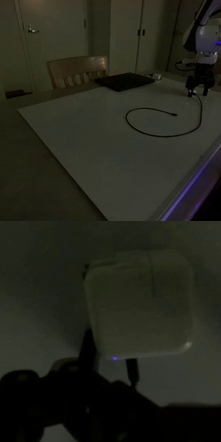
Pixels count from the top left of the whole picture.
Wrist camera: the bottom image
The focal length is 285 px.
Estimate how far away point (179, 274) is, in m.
0.111
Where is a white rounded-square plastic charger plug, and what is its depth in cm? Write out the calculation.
Pixel: (142, 306)
Endpoints: (87, 309), (193, 298)
Span in pixels = √((193 - 87)² + (309 - 298)²) = 107 px
True span ≈ 4.4 cm
Depth = focal length × true span / span in pixels = 285 × 4.4 / 107 = 11.7 cm
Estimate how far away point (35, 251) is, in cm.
13.7
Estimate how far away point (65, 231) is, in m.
0.133
